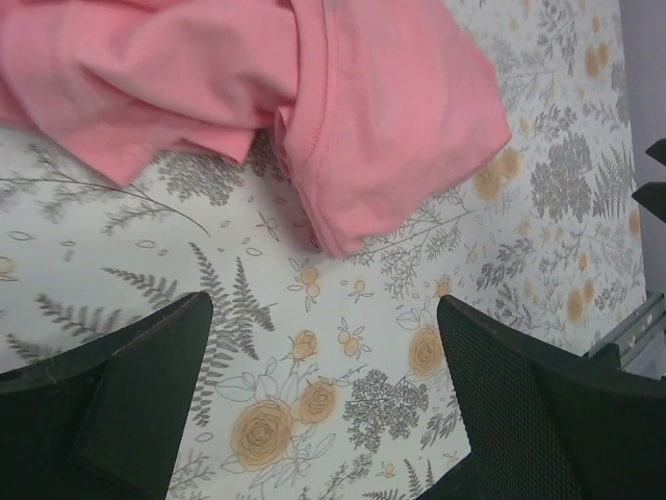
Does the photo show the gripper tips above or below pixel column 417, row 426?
above
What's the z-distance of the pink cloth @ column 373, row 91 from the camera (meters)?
0.217
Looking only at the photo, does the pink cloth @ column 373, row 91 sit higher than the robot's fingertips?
yes
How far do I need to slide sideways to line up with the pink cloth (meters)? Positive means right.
0.026
